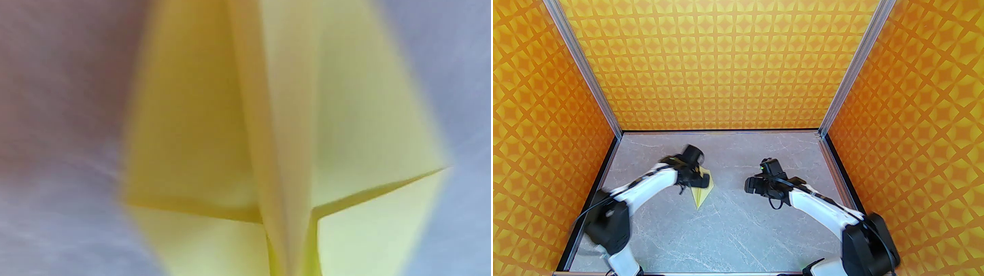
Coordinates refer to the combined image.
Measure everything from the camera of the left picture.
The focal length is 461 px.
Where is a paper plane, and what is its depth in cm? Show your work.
Position in the image: (277, 122)
Opposite edges: (139, 231), (419, 89)
Apparent size = √((419 − 139)² + (231 − 89)²) = 314 px
Actual size ≈ 11.8 cm
Distance from the camera = focal length × actual size ÷ apparent size = 461 × 11.8 ÷ 314 = 17.3 cm
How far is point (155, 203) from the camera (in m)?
0.164
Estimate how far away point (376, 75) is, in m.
0.161
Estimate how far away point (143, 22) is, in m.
0.159
